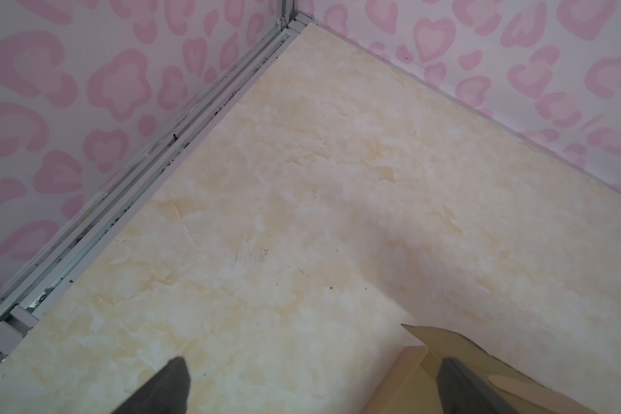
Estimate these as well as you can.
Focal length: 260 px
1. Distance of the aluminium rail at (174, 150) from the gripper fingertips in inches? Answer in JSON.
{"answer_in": 15.7}
